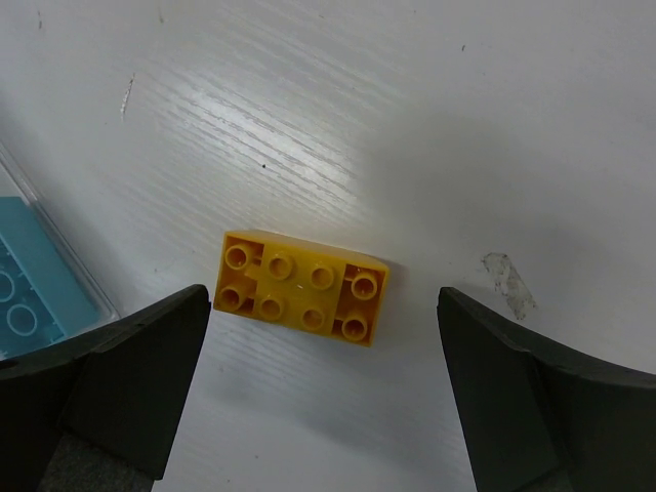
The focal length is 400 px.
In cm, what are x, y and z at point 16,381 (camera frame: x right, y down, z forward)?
(-5.0, 2.2, 6.2)

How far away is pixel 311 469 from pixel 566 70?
197 millimetres

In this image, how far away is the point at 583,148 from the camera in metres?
0.150

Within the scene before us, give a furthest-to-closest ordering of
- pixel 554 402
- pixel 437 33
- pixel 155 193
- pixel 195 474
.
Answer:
1. pixel 195 474
2. pixel 155 193
3. pixel 437 33
4. pixel 554 402

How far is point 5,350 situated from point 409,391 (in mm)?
168

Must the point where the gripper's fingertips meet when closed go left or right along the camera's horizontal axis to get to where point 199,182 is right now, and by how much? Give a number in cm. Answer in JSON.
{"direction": "left", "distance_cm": 5.2}

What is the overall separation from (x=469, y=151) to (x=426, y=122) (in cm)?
2.0

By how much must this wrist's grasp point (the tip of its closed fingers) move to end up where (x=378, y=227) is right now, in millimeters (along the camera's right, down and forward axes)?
(23, -26, 13)

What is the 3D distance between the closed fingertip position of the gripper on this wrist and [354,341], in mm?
21

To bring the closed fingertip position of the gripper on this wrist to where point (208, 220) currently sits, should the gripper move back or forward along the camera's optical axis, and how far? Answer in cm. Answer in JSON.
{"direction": "forward", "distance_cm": 2.0}

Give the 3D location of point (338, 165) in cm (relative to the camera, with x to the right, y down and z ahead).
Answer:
(0.1, -3.1, 16.0)

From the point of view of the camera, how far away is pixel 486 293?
0.162m

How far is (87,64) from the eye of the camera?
16.4 cm

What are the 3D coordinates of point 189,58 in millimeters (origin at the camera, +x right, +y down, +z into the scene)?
(-59, -74, 160)

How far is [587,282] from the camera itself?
0.517 feet

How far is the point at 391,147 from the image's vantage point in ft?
0.515

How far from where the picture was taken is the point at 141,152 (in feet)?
0.550

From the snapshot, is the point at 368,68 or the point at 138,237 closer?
the point at 368,68

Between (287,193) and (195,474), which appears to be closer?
(287,193)

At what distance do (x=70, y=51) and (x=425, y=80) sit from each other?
0.145 metres

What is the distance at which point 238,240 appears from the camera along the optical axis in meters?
0.152

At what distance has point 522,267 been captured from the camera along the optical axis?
159 mm

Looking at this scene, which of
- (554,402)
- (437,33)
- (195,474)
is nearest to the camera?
(554,402)

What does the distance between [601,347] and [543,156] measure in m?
0.081

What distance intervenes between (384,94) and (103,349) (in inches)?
4.94

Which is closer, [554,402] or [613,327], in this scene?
[554,402]

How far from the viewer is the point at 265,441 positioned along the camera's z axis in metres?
0.183
